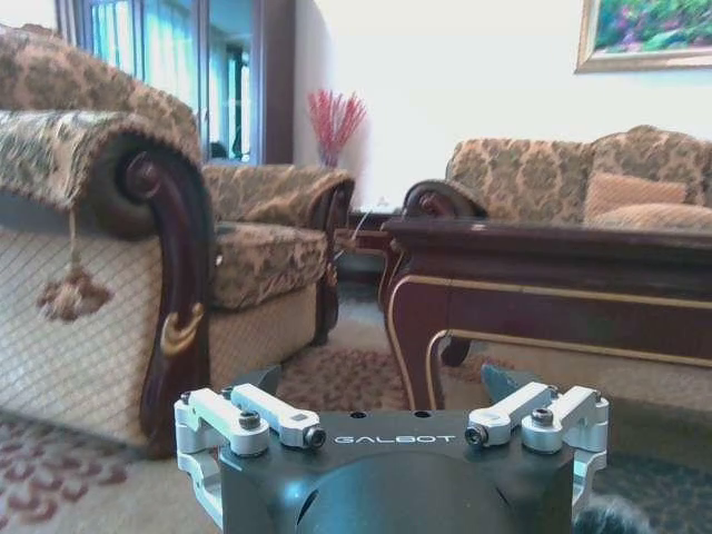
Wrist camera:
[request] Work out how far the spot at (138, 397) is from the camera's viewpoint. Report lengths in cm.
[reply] ~82.8 centimetres
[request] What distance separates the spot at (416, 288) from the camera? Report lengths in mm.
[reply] ~805 millimetres
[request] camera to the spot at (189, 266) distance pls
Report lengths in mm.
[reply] ~885 millimetres
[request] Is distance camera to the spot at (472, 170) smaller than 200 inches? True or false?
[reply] true
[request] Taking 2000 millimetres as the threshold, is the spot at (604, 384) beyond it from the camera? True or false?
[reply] false
